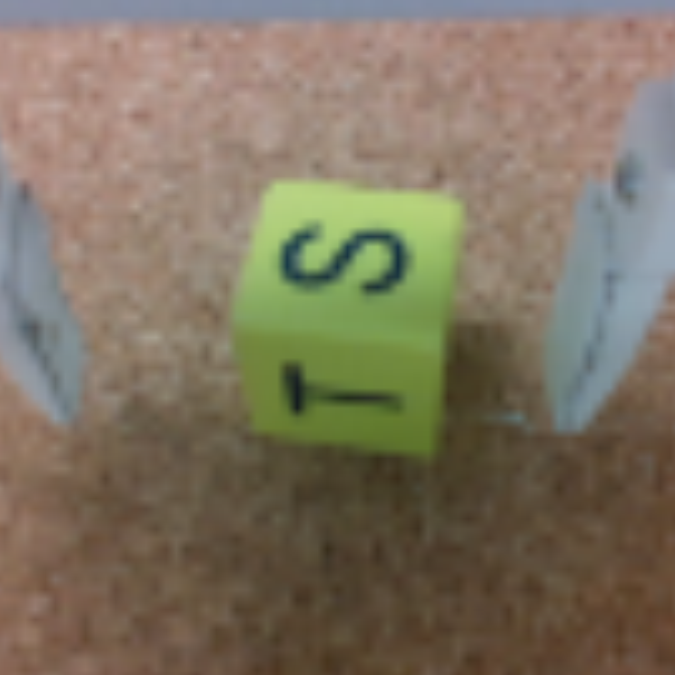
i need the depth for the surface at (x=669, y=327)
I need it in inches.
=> The surface at (x=669, y=327) appears at a camera distance of 8.2 inches.
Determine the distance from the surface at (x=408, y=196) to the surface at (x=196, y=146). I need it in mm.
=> The Euclidean distance from the surface at (x=408, y=196) to the surface at (x=196, y=146) measures 77 millimetres.
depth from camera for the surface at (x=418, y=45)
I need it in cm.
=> The surface at (x=418, y=45) is at a depth of 26.2 centimetres.
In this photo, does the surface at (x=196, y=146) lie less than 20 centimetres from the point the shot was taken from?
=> nope
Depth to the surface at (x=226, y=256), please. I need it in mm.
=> The estimated depth of the surface at (x=226, y=256) from the camera is 224 millimetres.
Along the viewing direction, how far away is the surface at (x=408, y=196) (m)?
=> The range from the camera to the surface at (x=408, y=196) is 0.185 metres.
